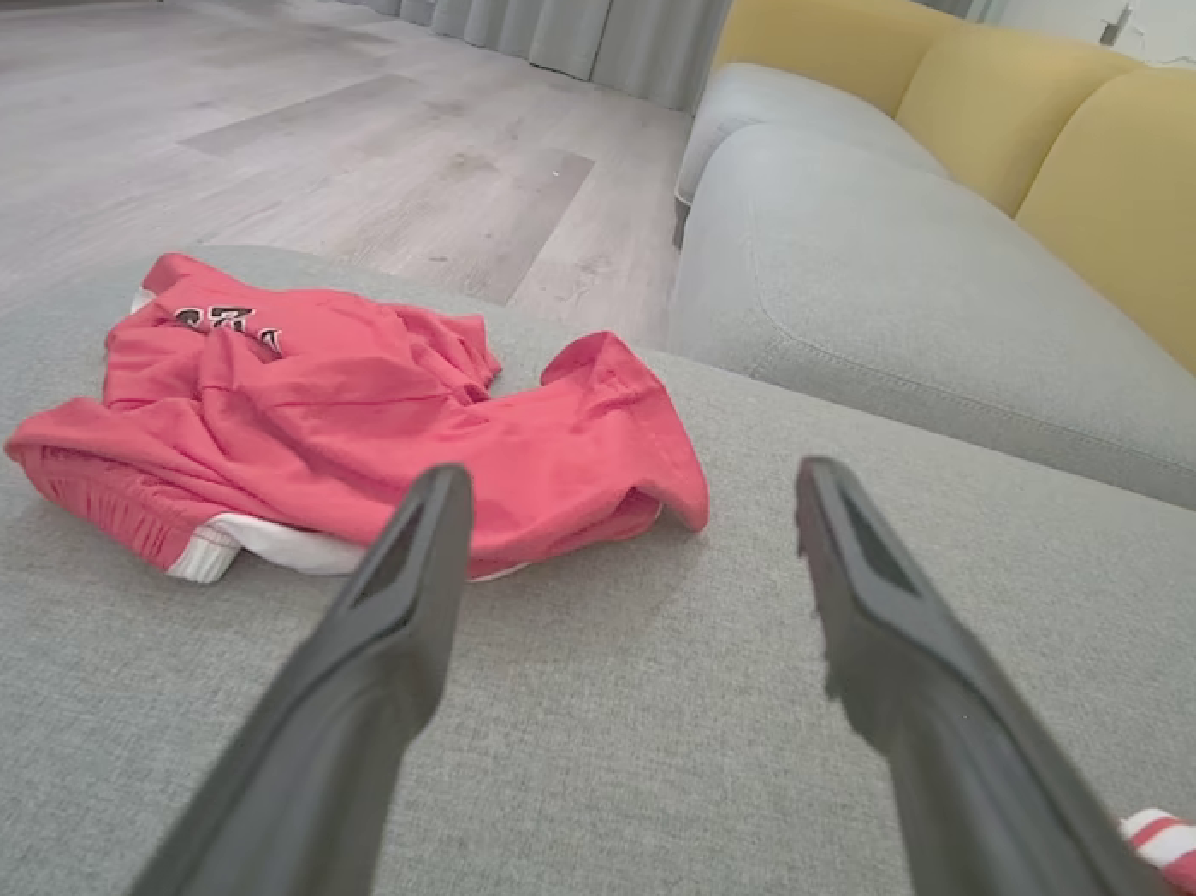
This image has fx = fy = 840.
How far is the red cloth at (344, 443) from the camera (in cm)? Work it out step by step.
True size ≈ 21.1 cm
Edges: (101, 398), (707, 510)
Size in the image = √((707 - 101)² + (510 - 398)²) = 616 px
Distance from the camera = focal length × true size / size in the image = 840 × 21.1 / 616 = 28.8 cm
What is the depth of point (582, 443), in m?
0.305
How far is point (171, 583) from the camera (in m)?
0.248
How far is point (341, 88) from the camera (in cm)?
231.7
